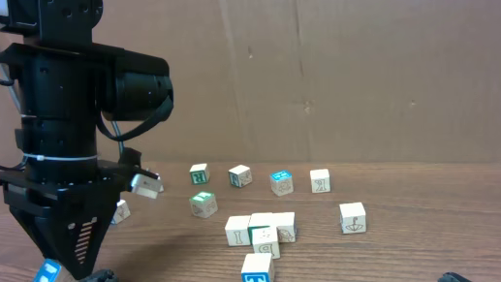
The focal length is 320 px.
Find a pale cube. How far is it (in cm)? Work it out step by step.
Position in the image: (351, 210)
Endpoints: (353, 203), (353, 233)
Apparent span = 233 - 203 = 30 px
Real span ≈ 4.0 cm
Depth = focal length * real span / apparent span = 320 * 4.0 / 30 = 42.7 cm
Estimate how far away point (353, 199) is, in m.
0.499
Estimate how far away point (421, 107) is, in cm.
55.1
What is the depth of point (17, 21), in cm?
23.5
